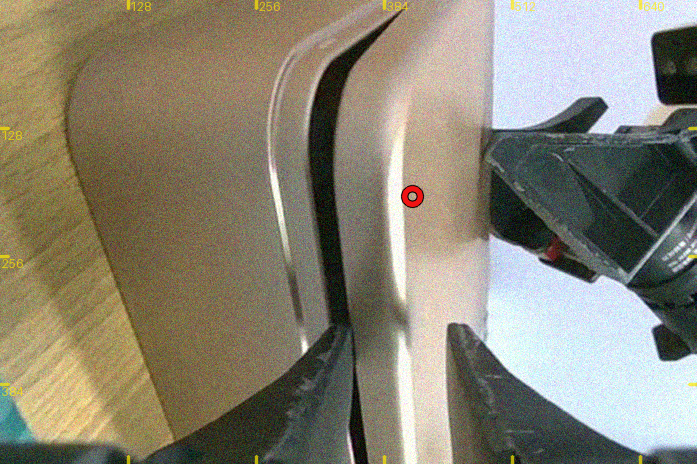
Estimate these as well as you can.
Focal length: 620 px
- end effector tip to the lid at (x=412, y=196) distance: 3.4 centimeters
